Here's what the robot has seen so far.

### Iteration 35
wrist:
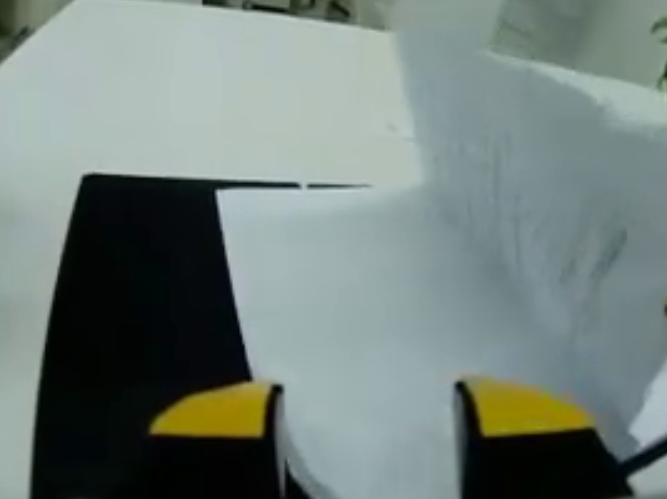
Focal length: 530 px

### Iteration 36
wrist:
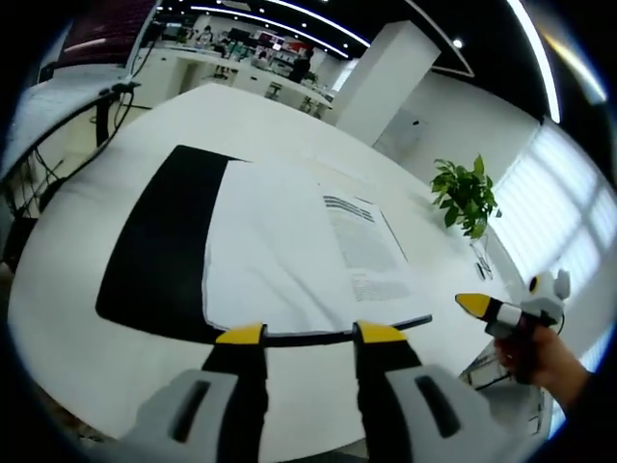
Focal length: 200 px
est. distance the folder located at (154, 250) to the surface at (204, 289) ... 7.3 cm
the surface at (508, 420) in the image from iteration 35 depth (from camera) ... 9.1 cm
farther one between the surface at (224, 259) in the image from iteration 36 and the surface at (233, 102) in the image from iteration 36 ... the surface at (233, 102) in the image from iteration 36
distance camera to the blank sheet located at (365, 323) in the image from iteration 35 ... 31.6 cm
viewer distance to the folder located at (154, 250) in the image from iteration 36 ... 17.0 cm
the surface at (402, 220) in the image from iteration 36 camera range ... 55.2 cm
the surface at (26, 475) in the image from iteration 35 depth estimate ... 18.8 cm
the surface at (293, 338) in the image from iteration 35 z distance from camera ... 29.7 cm
